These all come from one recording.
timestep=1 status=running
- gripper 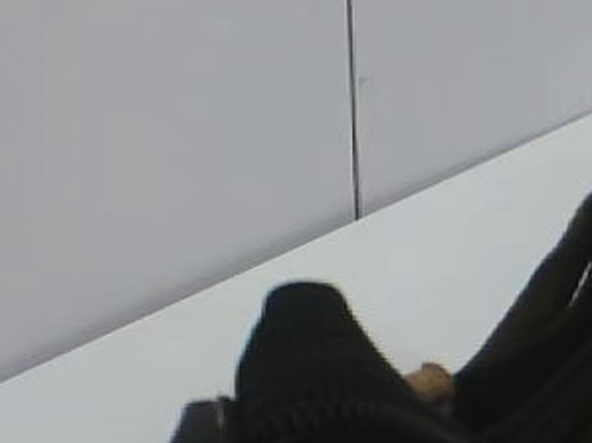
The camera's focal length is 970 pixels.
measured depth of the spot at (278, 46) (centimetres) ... 54.8
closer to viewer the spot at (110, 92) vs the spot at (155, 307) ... spot at (110, 92)
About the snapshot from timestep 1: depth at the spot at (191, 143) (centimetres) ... 53.9
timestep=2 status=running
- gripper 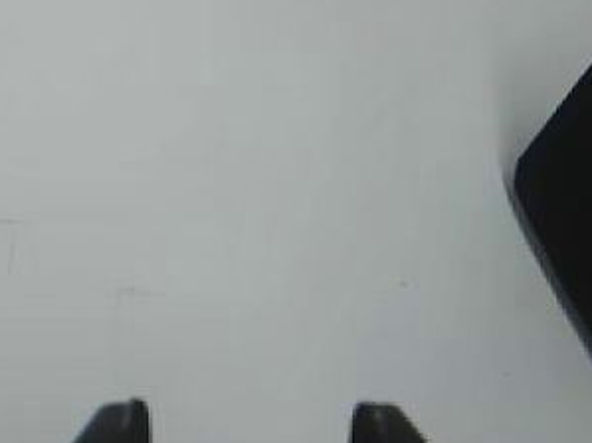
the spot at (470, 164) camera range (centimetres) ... 53.0
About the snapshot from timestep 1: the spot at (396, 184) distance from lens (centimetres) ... 65.0
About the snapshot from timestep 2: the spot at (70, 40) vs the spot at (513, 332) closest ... spot at (513, 332)
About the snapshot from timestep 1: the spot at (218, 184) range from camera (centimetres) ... 56.2
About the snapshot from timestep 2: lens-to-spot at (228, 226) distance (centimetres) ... 47.4
